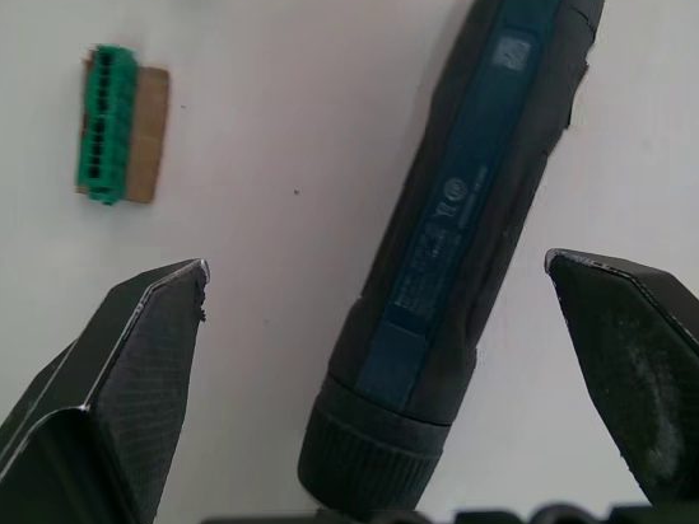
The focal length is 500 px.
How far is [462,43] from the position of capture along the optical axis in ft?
0.437

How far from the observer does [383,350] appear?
0.122 m

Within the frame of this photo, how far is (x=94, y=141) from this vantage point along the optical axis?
0.147m

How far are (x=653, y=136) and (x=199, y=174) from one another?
14.2cm

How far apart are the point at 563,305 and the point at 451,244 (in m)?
0.030

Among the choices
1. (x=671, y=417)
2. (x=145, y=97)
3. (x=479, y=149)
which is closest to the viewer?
(x=671, y=417)

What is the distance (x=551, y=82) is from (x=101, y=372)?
12.0cm

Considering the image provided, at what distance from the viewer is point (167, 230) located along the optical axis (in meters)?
0.164

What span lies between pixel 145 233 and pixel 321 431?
89 mm

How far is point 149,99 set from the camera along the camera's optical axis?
0.154 m

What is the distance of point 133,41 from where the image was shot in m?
0.165

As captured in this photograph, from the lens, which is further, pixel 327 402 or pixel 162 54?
pixel 162 54

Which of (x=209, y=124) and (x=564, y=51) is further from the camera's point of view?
(x=209, y=124)

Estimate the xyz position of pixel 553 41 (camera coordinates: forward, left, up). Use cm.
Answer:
(12.5, -5.2, 5.6)

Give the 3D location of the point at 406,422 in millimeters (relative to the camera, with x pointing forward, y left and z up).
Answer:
(120, -14, -38)

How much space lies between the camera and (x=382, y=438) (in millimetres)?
118

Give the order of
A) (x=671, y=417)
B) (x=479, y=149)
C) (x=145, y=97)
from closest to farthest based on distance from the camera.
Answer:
(x=671, y=417), (x=479, y=149), (x=145, y=97)

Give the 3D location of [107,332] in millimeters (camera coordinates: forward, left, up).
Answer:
(70, 34, -10)

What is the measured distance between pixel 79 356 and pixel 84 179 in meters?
0.098

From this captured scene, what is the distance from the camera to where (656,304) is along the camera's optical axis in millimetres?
72

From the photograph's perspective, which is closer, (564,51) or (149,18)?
(564,51)

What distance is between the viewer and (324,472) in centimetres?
12.2

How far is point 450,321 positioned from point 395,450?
33 mm
